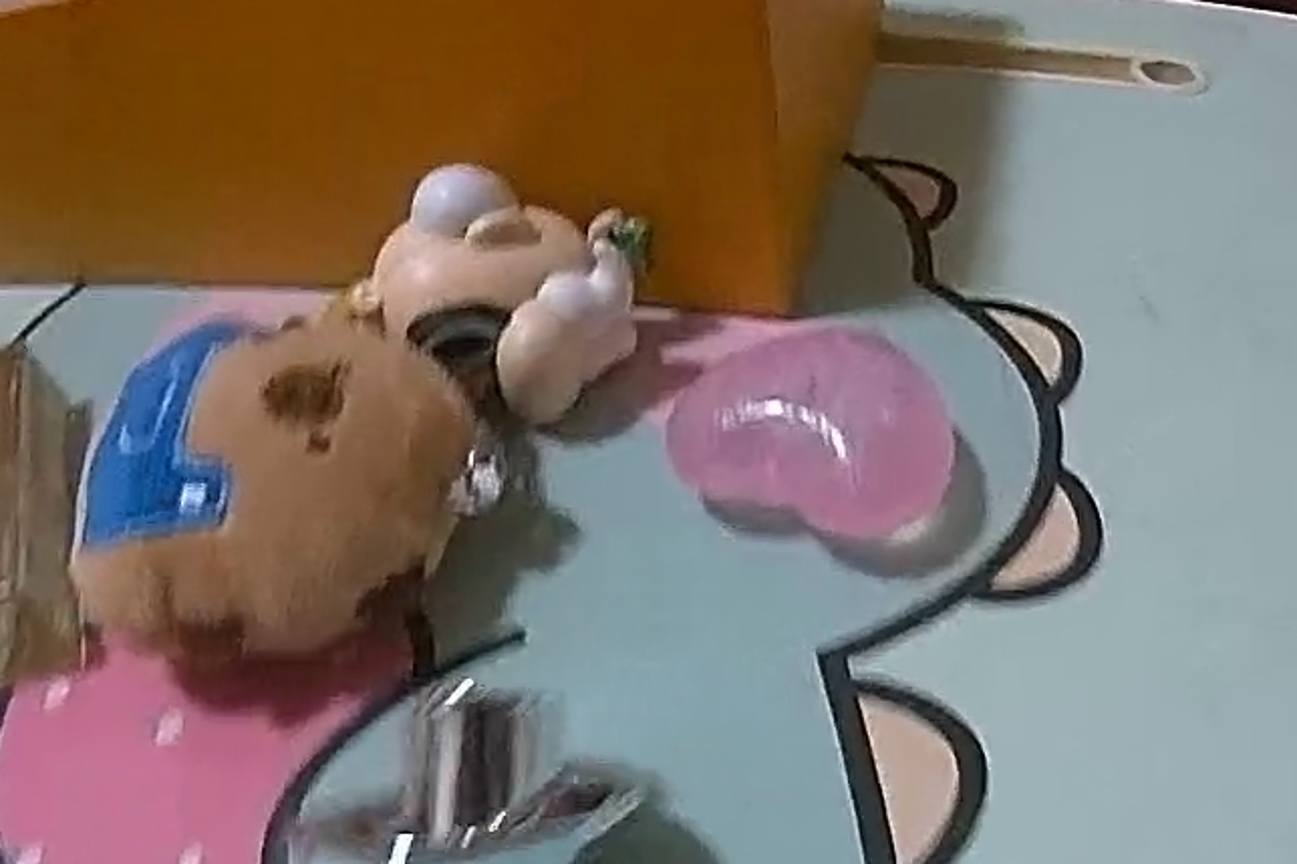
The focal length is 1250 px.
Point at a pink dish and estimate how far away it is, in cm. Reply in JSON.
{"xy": [816, 448], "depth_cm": 16.0}
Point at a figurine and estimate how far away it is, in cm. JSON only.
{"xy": [524, 286], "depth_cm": 17.8}
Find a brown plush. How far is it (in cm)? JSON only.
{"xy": [272, 488], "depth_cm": 14.8}
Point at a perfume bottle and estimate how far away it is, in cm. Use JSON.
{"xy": [1, 508], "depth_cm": 17.8}
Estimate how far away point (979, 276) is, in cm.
20.0
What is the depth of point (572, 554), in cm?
17.2
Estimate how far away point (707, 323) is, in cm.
20.3
